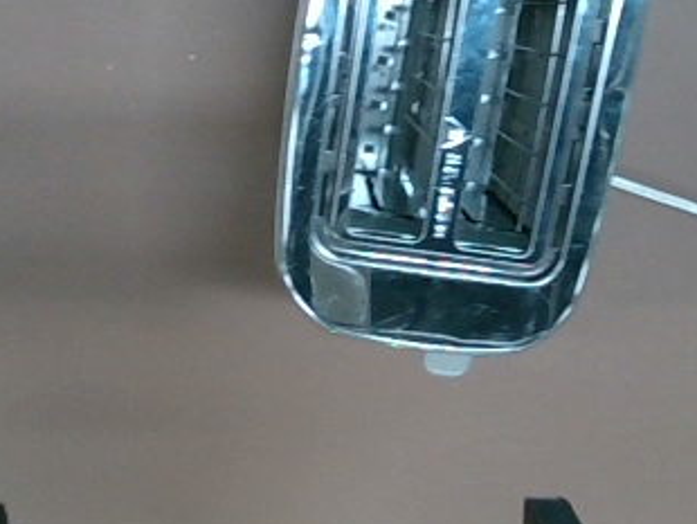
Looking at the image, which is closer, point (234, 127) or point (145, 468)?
point (234, 127)

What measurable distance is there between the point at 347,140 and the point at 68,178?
0.257 m

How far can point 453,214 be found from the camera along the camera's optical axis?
0.407 meters

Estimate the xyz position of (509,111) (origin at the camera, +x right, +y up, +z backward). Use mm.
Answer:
(85, 81, -462)

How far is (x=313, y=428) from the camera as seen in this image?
633 mm

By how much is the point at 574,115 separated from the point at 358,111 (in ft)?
0.325

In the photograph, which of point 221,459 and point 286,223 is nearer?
point 286,223

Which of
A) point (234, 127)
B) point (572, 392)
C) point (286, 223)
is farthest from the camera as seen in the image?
point (572, 392)

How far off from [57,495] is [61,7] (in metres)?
0.347

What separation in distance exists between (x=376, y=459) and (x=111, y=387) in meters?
0.197

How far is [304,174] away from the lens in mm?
398

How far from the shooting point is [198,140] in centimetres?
56.9

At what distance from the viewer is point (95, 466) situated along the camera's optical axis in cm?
63.3

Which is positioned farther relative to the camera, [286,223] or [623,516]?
[623,516]

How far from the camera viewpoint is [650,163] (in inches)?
23.15

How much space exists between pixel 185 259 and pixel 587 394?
0.301 m

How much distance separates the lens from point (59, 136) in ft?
1.851

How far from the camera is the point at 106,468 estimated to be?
63.4 cm

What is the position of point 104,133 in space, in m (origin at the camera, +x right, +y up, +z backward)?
(-0.161, 0.085, -0.565)

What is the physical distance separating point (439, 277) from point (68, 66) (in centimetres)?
29.5

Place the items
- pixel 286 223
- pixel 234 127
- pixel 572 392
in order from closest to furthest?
pixel 286 223 < pixel 234 127 < pixel 572 392

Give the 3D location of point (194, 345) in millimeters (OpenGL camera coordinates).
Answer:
(-108, -57, -610)

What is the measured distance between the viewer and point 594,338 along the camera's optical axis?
2.041ft
